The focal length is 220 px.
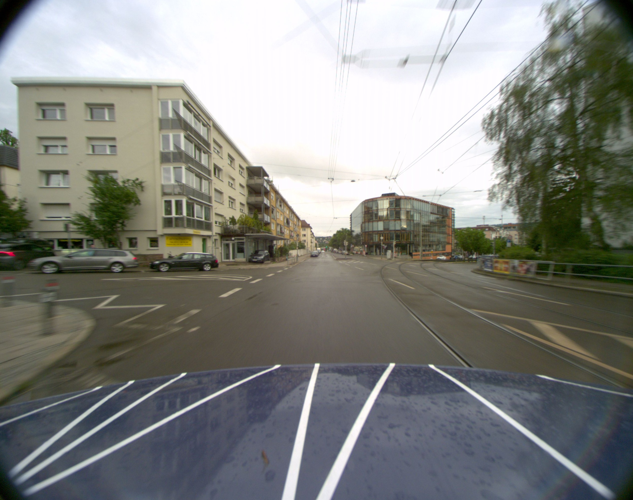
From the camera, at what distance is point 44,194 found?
18.5 metres

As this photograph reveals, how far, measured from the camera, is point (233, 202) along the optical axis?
30609 millimetres

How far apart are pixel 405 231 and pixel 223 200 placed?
171 ft

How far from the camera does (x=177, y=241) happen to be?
64.8ft

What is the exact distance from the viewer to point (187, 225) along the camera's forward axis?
19139 millimetres

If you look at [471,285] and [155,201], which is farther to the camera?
[155,201]

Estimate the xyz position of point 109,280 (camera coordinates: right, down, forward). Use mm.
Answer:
(-10140, 1371, 10805)

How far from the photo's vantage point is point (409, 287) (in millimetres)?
9035

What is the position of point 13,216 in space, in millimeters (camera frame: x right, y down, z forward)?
(-23212, -2757, 16935)

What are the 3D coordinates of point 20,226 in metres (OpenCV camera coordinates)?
(-22.63, -1.95, 16.95)

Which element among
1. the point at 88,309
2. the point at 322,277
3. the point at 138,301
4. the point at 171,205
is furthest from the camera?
the point at 171,205

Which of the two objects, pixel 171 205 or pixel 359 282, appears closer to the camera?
pixel 359 282

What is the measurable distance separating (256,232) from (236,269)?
380 inches

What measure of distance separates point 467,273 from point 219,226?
24290 millimetres

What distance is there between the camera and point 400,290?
27.0ft

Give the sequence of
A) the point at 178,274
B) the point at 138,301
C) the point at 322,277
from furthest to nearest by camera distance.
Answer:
the point at 178,274
the point at 322,277
the point at 138,301

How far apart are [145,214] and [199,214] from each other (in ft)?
14.4

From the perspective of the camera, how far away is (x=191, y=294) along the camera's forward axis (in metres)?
8.33

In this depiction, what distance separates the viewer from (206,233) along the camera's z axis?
2216cm

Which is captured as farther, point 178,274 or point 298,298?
point 178,274

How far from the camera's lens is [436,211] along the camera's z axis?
7441 cm

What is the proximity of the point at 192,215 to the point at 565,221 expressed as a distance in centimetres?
2988

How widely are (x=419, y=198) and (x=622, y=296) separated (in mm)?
65723
